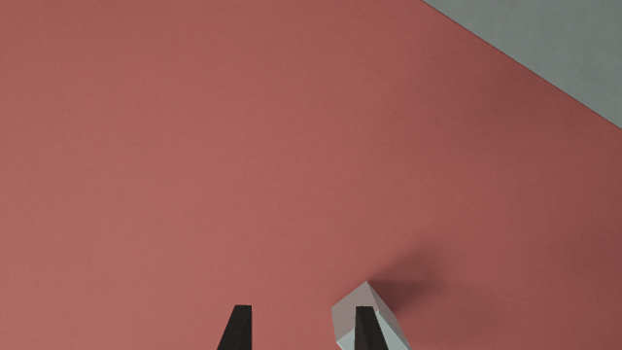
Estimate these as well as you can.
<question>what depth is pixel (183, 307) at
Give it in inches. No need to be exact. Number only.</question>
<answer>9</answer>
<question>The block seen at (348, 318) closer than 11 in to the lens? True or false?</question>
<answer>true</answer>
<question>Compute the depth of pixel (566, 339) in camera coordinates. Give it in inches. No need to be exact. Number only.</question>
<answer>9</answer>
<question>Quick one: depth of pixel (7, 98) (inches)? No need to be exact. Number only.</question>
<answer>8</answer>
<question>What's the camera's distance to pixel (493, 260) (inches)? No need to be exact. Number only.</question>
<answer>9</answer>
